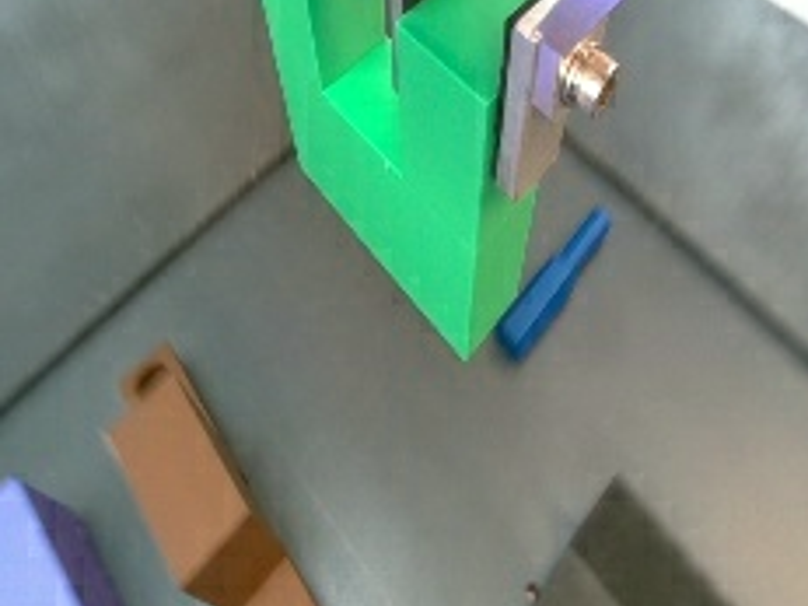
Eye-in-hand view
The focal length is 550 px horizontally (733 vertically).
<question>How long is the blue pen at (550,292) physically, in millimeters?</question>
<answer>104</answer>
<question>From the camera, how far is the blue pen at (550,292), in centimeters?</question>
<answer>34.0</answer>
